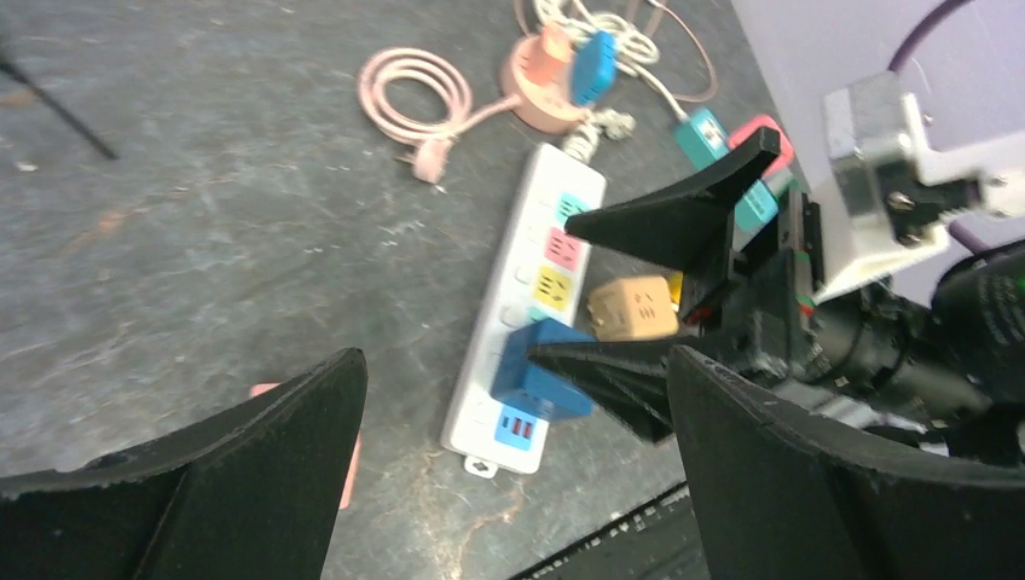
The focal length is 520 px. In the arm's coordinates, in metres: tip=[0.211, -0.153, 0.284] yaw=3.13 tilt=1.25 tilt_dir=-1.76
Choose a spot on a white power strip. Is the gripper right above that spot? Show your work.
White power strip: at (492, 431)
Going straight down, the gripper lands at: (345, 426)
Gap right in the image: about 0.107 m
Gap up in the image: about -0.004 m
Image right, in the arm's axes = (cos(yaw), sin(yaw)) = (cos(3.13), sin(3.13)) = (-1.000, 0.012)
Image up, in the arm's axes = (-sin(yaw), cos(yaw)) = (-0.012, -1.000)
Move = gap right * image right + gap up * image up = 0.107 * (-1.000, 0.012) + (-0.004) * (-0.012, -1.000) = (-0.107, 0.005) m
New position = tip + move = (0.211, -0.153) + (-0.107, 0.005) = (0.104, -0.148) m
Length of the move = sqrt((-0.107)^2 + 0.005^2) = 0.107 m
Lined up (within 0.02 m)? 0.107 >= 0.02, so no
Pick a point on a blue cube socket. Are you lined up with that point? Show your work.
Blue cube socket: at (592, 75)
Going straight down, the gripper lands at: (345, 426)
Gap right in the image: about 0.190 m
Gap up in the image: about 0.332 m
Image right, in the arm's axes = (cos(yaw), sin(yaw)) = (cos(3.13), sin(3.13)) = (-1.000, 0.012)
Image up, in the arm's axes = (-sin(yaw), cos(yaw)) = (-0.012, -1.000)
Move = gap right * image right + gap up * image up = 0.190 * (-1.000, 0.012) + 0.332 * (-0.012, -1.000) = (-0.194, -0.330) m
New position = tip + move = (0.211, -0.153) + (-0.194, -0.330) = (0.017, -0.483) m
Length of the move = sqrt((-0.194)^2 + (-0.330)^2) = 0.383 m
Lined up (within 0.02 m)? 0.383 >= 0.02, so no
